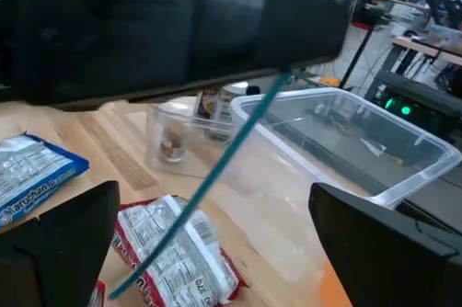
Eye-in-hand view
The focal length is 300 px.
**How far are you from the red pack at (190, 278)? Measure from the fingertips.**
18.4 centimeters

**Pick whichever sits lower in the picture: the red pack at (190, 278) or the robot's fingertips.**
the red pack at (190, 278)

